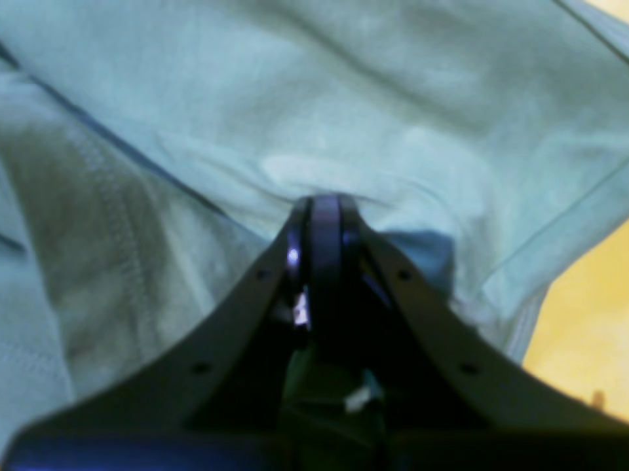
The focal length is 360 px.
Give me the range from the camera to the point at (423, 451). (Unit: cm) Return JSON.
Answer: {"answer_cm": 3.7}
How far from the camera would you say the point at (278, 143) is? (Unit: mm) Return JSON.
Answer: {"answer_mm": 125}
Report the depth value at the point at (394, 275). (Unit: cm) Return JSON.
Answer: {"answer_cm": 8.3}
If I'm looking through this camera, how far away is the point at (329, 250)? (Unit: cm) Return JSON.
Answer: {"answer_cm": 9.4}
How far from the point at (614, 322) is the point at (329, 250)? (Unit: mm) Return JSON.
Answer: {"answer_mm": 119}
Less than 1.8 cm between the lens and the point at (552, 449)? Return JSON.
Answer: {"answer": false}
